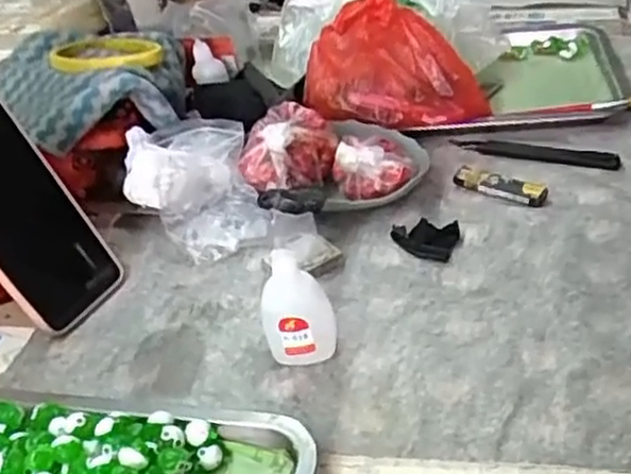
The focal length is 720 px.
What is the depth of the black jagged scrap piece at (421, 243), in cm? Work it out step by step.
Edges: (390, 234), (460, 241)
Physical span ≈ 5.4 cm
Span in the image = √((460 − 390)² + (241 − 234)²) = 70 px
Depth = focal length × physical span / span in the image = 720 × 5.4 / 70 = 55.5 cm
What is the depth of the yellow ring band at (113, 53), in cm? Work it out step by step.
Edges: (49, 56), (164, 49)
Physical span ≈ 10.5 cm
Span in the image = √((164 − 49)² + (56 − 49)²) = 115 px
Depth = focal length × physical span / span in the image = 720 × 10.5 / 115 = 65.7 cm
